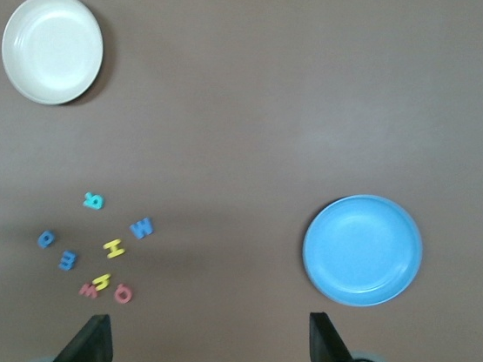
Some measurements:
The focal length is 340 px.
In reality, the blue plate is 20.1 cm wide.
